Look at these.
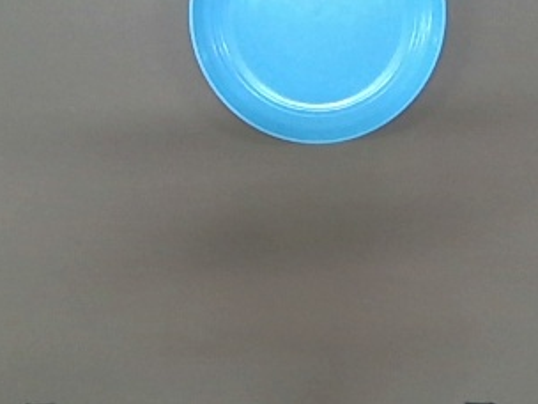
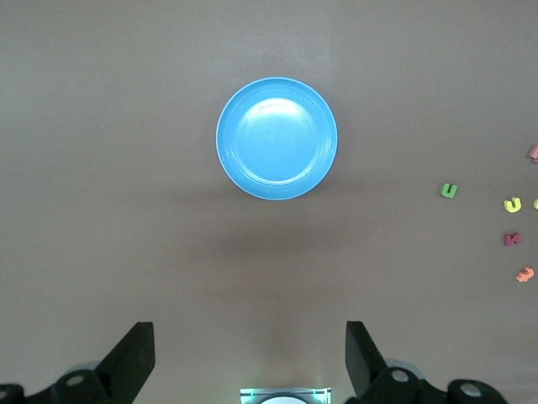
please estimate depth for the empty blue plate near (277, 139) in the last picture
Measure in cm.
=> It's roughly 54.3 cm from the lens.
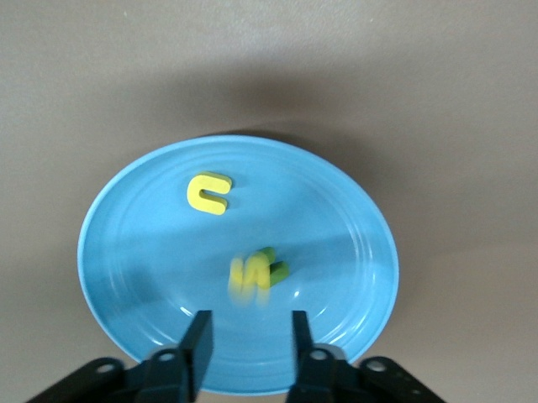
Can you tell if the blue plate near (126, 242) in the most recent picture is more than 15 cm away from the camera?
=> Yes.
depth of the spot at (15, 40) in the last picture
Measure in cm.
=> I'd say 16.7 cm.
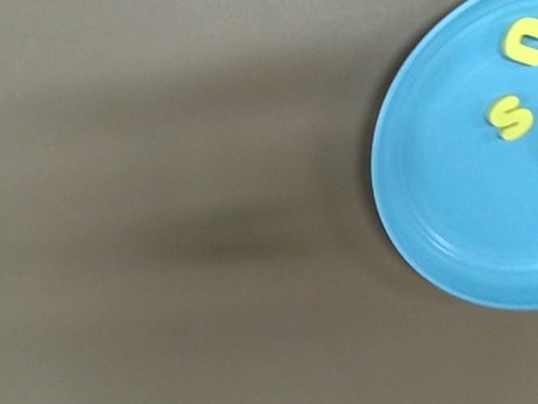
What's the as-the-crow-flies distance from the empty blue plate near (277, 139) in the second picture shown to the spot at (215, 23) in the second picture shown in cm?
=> It comes to 20.2 cm.
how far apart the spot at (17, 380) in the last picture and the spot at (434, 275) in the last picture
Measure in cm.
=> Best guess: 29.9 cm.
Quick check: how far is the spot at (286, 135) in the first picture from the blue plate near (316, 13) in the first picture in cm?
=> roughly 9.9 cm
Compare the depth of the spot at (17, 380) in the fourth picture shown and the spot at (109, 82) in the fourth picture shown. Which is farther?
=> The spot at (17, 380) in the fourth picture shown is the farther one.
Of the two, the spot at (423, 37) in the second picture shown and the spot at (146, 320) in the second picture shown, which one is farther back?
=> That's the spot at (146, 320) in the second picture shown.
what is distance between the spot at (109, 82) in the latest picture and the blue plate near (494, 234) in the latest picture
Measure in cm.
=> It's about 24.9 cm.
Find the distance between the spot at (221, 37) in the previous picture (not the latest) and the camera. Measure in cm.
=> 16.6 cm, roughly.
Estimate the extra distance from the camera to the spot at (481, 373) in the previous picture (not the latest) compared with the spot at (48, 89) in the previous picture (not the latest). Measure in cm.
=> The gap is 8.8 cm.
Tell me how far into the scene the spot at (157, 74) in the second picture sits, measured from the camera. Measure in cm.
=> Around 52.1 cm.
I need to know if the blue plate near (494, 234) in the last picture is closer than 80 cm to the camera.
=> Yes.
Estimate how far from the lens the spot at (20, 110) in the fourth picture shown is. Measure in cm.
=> The spot at (20, 110) in the fourth picture shown sits about 34.3 cm away.
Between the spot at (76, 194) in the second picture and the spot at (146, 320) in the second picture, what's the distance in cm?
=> About 27.4 cm apart.
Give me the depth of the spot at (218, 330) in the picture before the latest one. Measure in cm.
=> Its depth is about 23.7 cm.
